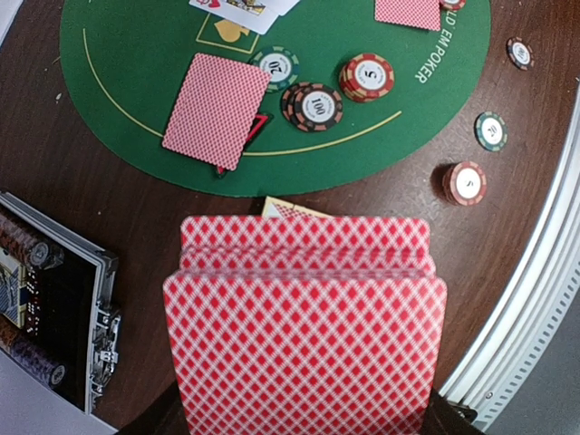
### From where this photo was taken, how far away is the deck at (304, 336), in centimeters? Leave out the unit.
6.2

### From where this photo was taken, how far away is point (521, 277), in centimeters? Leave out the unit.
27.3

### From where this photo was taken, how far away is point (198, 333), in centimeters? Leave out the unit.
6.3

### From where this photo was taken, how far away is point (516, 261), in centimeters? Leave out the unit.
27.1

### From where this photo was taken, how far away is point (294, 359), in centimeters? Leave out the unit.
6.2

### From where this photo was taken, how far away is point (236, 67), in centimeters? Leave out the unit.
22.9

